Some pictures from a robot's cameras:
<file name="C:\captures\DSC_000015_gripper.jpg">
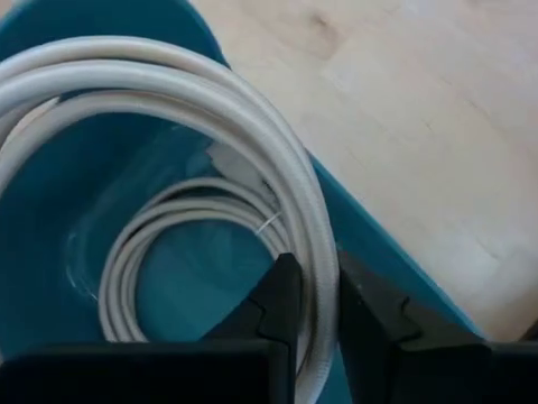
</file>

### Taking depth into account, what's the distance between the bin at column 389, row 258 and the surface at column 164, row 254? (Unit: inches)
5.8in

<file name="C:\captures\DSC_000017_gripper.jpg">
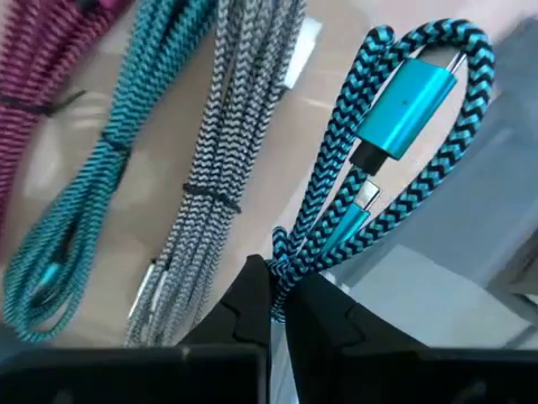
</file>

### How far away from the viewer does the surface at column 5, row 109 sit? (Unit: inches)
4.6in

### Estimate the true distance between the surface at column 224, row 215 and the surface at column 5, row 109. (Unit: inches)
3.4in

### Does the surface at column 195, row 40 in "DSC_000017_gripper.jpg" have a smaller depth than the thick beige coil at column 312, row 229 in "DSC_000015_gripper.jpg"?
no

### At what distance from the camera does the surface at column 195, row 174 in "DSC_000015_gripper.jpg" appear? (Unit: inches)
9.3in

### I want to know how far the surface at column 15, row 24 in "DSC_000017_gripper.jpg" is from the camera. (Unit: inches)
4.4in

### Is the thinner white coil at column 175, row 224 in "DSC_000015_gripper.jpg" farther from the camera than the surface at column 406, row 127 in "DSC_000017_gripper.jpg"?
yes

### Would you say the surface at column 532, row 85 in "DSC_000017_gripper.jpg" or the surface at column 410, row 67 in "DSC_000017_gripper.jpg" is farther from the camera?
the surface at column 532, row 85 in "DSC_000017_gripper.jpg"

